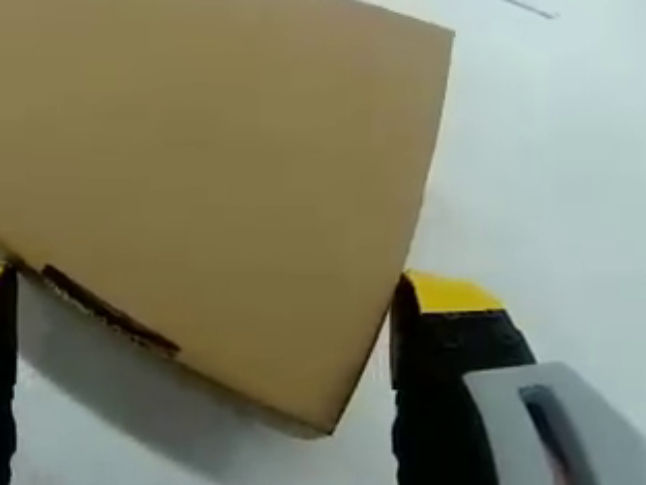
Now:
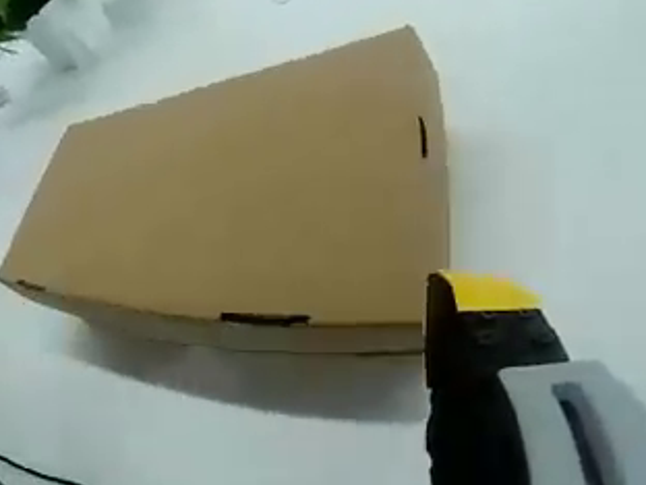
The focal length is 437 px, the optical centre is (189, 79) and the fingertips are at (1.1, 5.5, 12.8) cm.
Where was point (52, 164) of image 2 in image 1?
out of view
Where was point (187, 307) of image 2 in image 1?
[6, 231]
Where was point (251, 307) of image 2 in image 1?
[92, 282]
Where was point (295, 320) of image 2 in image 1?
[148, 338]
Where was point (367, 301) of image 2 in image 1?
[255, 356]
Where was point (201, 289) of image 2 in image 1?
[40, 209]
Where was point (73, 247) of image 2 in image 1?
out of view
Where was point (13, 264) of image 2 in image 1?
out of view
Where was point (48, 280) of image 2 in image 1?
out of view
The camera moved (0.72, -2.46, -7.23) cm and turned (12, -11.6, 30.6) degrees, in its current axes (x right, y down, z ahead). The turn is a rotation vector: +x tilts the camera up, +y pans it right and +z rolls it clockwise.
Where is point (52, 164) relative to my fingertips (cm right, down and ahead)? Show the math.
Match in image 1: out of view, so can't triangulate
Estimated depth ≈ 35.2 cm
Right of the camera ≈ -11.6 cm
Down from the camera ≈ 7.2 cm
Offset = (right, down, depth) − fingertips = (-11.6, 7.2, 35.2) − (1.1, 5.5, 12.8) = (-12.7, 1.7, 22.4) cm
If I closed now, would that point be between the fingertips? no
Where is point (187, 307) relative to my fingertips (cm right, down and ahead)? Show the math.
Match in image 1: (6, 231)
Lens distortion: too large to triangulate
Estimated depth ≈ 17.5 cm
Right of the camera ≈ -0.1 cm
Down from the camera ≈ 10.1 cm
Offset = (right, down, depth) − fingertips = (-0.1, 10.1, 17.5) − (1.1, 5.5, 12.8) = (-1.2, 4.6, 4.7) cm
If I closed now, would that point be between the fingertips? no
